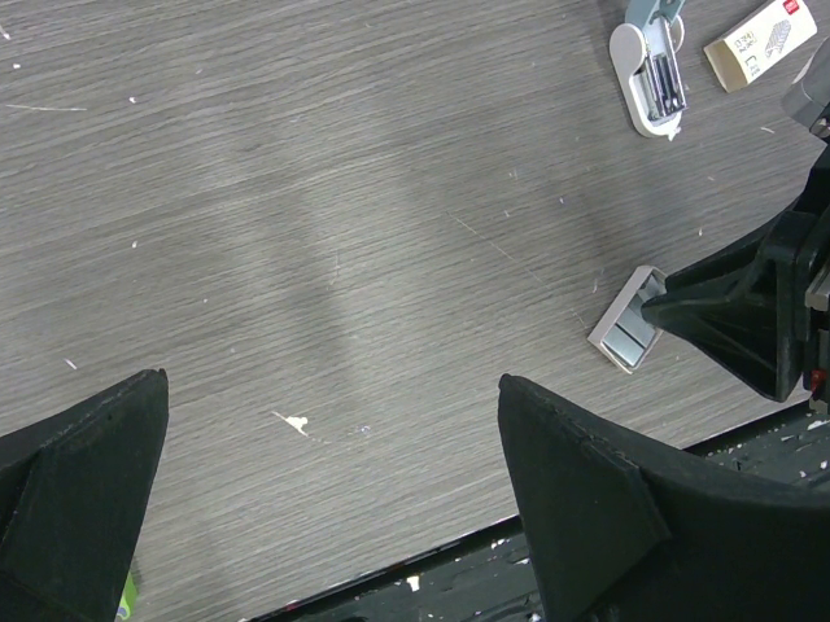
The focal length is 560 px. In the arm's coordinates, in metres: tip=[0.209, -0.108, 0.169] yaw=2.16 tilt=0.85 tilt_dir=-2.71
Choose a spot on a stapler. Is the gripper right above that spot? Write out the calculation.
Stapler: at (649, 38)
Where the gripper would land: (287, 336)
Offset right in the image ≈ 0.194 m
Offset up in the image ≈ 0.160 m
Image right, in the arm's axes = (cos(yaw), sin(yaw)) = (cos(2.16), sin(2.16)) = (-0.556, 0.831)
Image up, in the arm's axes = (-sin(yaw), cos(yaw)) = (-0.831, -0.556)
Move = offset right × image right + offset up × image up = 0.194 × (-0.556, 0.831) + 0.160 × (-0.831, -0.556) = (-0.241, 0.072) m
Target = tip + move = (0.209, -0.108) + (-0.241, 0.072) = (-0.032, -0.036) m
Length of the move = √((-0.241)² + 0.072²) = 0.252 m
Lined up (within 0.02 m)? 0.252 ≥ 0.02, so no
